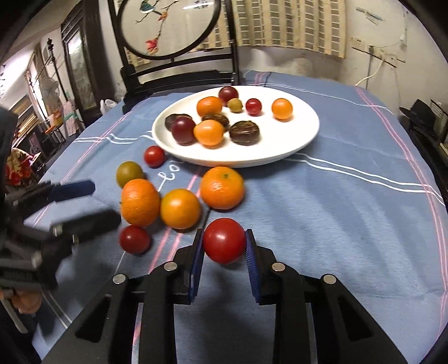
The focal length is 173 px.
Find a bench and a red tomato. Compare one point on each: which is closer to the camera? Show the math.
Bench: pixel (322, 224), depth: about 14.5 cm
Red tomato: pixel (224, 241), depth: about 10.2 cm
Comparison: 10.2 < 14.5
Closer to the camera: red tomato
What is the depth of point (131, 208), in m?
0.129
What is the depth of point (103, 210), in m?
0.096
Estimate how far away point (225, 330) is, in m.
0.097
